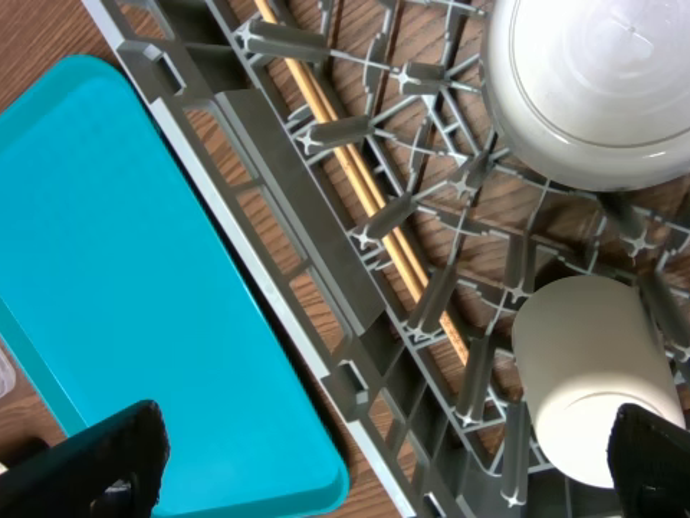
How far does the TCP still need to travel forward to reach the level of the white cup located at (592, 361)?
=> 3.2 inches or so.
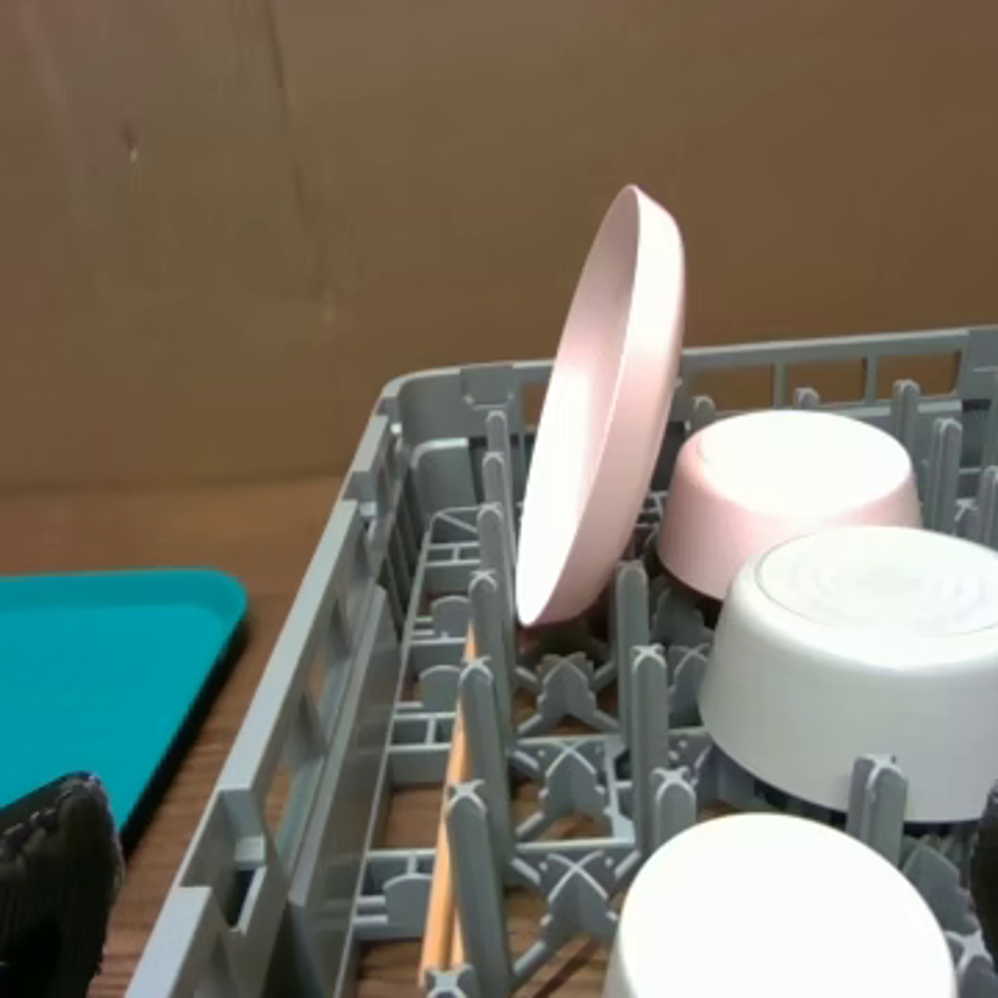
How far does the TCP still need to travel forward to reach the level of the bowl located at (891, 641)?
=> 5.5 inches or so.
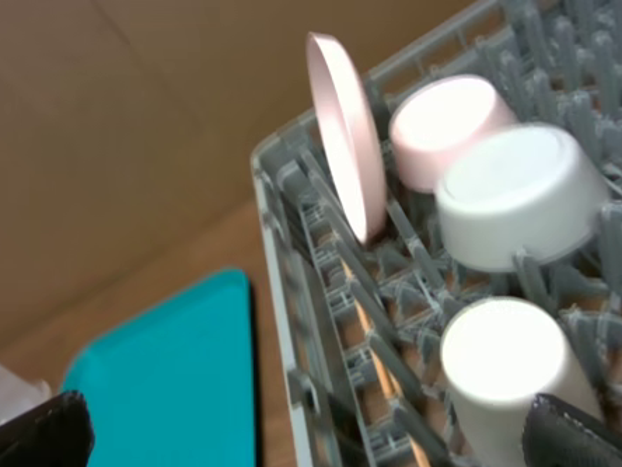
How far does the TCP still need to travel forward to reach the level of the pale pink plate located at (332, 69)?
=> 11.1 inches or so.
